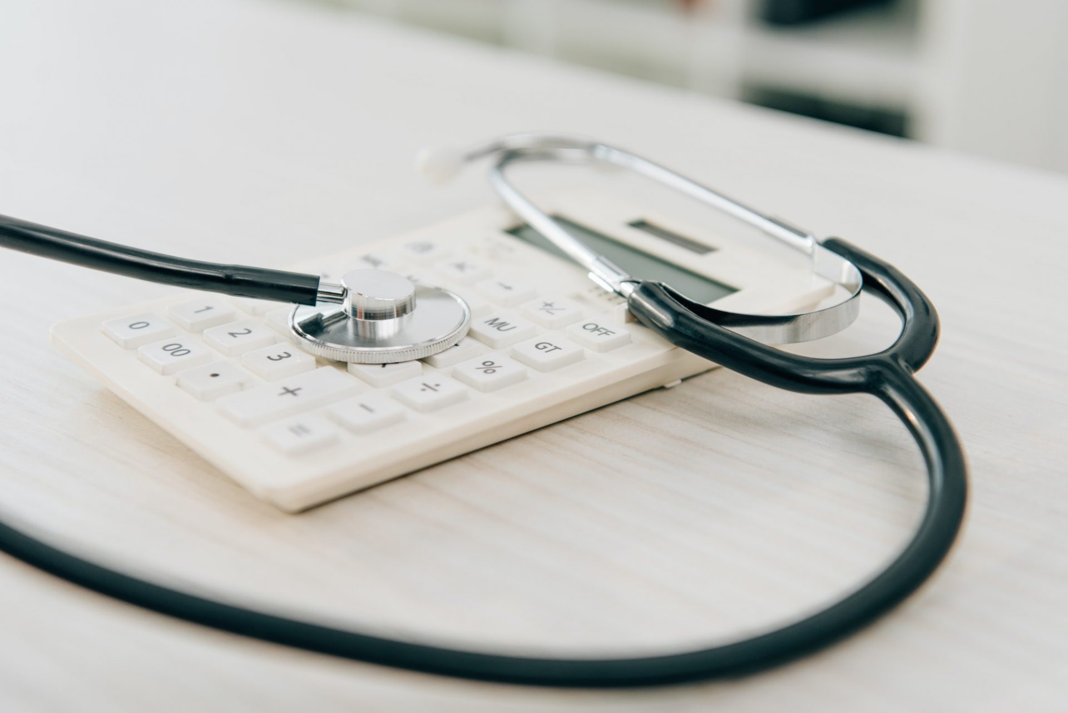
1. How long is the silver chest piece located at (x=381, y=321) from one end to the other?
about 0.045 meters
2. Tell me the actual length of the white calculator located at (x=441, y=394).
about 0.169 meters
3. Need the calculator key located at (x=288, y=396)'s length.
about 0.032 meters
